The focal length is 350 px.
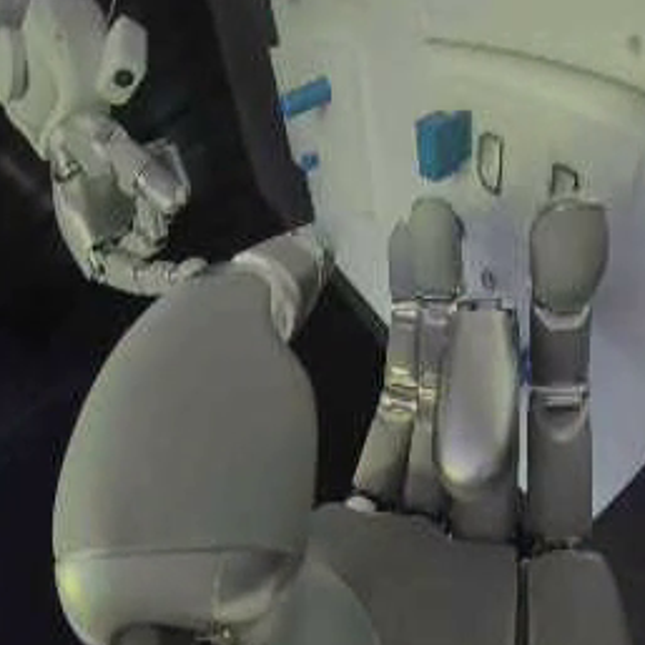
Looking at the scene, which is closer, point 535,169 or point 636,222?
point 636,222

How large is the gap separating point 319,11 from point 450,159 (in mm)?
159

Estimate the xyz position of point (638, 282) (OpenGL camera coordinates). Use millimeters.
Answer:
(120, 11, -94)

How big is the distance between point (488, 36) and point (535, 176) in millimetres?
50

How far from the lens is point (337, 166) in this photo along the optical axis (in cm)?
28.1

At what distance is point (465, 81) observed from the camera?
0.132 m

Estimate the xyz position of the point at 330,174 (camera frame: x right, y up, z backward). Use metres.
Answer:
(0.006, 0.108, -0.297)

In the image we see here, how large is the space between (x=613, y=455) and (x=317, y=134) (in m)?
0.295

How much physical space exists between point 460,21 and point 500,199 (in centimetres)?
6.7

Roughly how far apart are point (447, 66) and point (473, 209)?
0.195ft

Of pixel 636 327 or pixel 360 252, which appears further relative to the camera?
pixel 360 252

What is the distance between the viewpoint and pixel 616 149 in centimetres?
8.3

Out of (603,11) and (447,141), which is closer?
(603,11)

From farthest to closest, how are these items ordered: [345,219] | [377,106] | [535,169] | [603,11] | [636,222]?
[345,219], [377,106], [535,169], [636,222], [603,11]

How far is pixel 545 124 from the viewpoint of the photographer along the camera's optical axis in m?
0.105

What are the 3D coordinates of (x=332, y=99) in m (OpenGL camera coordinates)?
(0.007, 0.139, -0.241)

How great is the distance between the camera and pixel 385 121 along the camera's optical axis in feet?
0.659

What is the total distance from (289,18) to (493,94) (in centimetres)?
22.3

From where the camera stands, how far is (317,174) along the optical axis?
320 mm

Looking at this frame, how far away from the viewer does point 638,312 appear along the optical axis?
3.86 inches

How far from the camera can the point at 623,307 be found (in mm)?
104

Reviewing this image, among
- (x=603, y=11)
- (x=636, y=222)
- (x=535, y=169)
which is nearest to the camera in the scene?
(x=603, y=11)

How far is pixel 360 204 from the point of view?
0.275 metres
